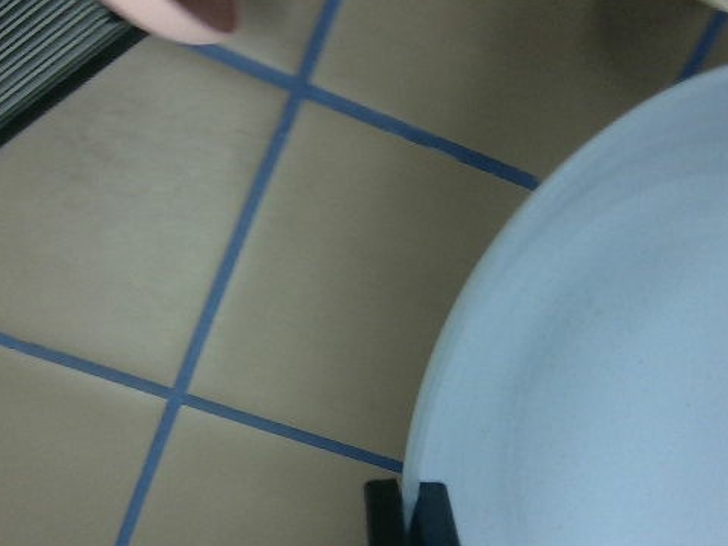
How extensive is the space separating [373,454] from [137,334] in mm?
201

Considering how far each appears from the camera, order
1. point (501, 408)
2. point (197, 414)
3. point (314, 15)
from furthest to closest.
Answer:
point (197, 414) → point (314, 15) → point (501, 408)

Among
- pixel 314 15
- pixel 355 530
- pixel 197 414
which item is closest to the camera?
pixel 314 15

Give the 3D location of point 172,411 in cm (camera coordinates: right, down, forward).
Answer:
(-14.2, 10.3, 52.4)

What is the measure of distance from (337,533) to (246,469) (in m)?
0.10

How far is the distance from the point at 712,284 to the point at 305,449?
397mm

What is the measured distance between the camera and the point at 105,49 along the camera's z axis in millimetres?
436

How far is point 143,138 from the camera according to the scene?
46.3 cm

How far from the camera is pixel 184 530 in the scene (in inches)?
22.31

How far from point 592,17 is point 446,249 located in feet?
0.59

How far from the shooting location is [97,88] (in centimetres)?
44.8

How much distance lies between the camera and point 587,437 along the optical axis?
0.21 m

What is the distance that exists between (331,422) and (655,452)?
354 mm

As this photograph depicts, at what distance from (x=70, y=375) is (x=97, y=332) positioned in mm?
39

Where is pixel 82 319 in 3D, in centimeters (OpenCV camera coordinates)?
(-20.0, 3.3, 50.2)

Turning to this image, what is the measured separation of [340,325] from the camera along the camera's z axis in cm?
51.8

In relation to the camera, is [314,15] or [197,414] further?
[197,414]

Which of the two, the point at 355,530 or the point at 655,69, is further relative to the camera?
the point at 355,530

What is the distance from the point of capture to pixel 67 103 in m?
0.45

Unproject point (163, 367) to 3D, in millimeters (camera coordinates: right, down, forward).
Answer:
(-147, 69, 517)

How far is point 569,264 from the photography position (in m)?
0.19

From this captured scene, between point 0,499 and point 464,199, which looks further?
point 0,499

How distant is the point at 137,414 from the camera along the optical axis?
0.52 meters
